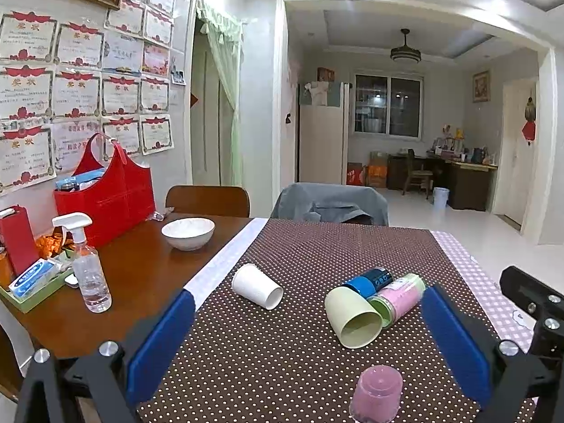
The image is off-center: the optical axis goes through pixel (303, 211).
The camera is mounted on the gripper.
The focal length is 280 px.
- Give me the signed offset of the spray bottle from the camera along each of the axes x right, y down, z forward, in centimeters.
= (-45.6, 11.0, 43.1)
